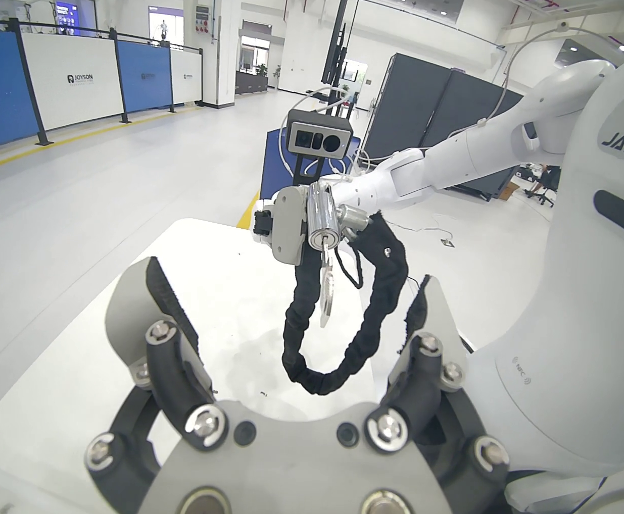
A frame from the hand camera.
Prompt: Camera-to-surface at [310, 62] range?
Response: ~6.06 m

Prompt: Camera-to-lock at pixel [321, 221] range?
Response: ~0.14 m

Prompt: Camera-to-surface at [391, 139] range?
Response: ~3.66 m

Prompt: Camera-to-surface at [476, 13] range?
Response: ~5.29 m

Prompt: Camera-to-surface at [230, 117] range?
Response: ~4.98 m

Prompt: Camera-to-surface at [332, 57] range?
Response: ~2.08 m

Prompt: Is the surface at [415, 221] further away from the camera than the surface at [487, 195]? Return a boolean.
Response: false

